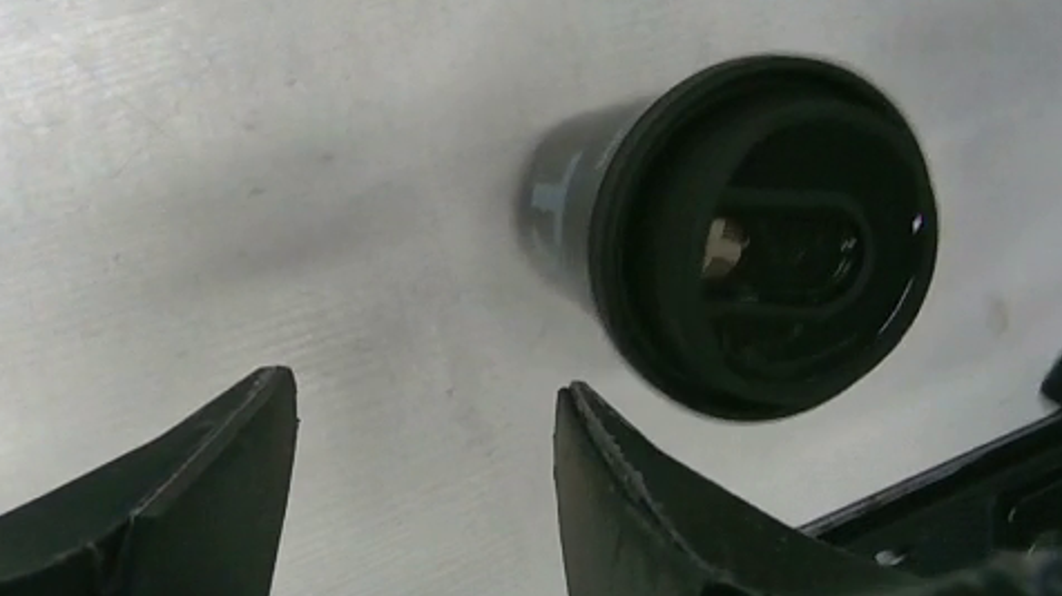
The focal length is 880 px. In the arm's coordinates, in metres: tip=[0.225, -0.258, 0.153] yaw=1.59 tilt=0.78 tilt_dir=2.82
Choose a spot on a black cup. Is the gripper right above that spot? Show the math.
Black cup: pixel (739, 226)
Where the gripper would land: (304, 282)
Gap right in the image ≈ 0.081 m
Gap up in the image ≈ 0.024 m
Image right, in the arm's axes = (cos(yaw), sin(yaw)) = (cos(1.59), sin(1.59)) = (-0.019, 1.000)
Image up, in the arm's axes = (-sin(yaw), cos(yaw)) = (-1.000, -0.019)
Move = gap right × image right + gap up × image up = 0.081 × (-0.019, 1.000) + 0.024 × (-1.000, -0.019) = (-0.026, 0.081) m
Target = tip + move = (0.225, -0.258) + (-0.026, 0.081) = (0.199, -0.177) m
Length of the move = √((-0.026)² + 0.081²) = 0.085 m
Lined up (within 0.02 m)? 0.085 ≥ 0.02, so no
